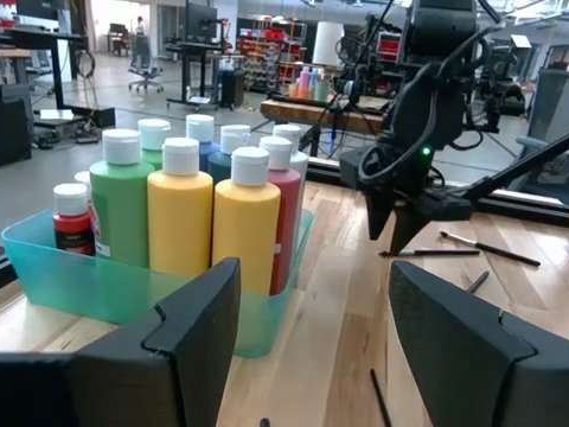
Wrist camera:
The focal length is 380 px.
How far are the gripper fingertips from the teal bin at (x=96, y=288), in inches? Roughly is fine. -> approximately 11 in
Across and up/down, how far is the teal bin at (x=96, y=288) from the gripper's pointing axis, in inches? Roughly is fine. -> left 7 in, down 5 in
